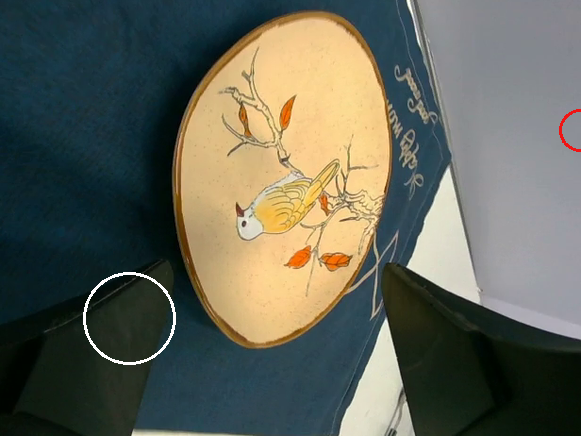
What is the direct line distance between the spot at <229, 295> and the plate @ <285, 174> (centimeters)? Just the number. 8.1
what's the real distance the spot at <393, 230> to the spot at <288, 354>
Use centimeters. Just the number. 18.5
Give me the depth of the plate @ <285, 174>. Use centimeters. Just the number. 23.0
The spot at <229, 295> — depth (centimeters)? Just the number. 20.3
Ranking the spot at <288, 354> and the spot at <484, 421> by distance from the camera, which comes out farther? spot at <288, 354>
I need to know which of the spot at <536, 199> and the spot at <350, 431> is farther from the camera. spot at <536, 199>
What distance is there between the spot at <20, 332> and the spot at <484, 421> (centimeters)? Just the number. 9.7
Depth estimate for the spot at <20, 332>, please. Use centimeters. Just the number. 7.5
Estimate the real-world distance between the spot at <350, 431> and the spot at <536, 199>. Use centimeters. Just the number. 41.1
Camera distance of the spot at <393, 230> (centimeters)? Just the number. 40.1
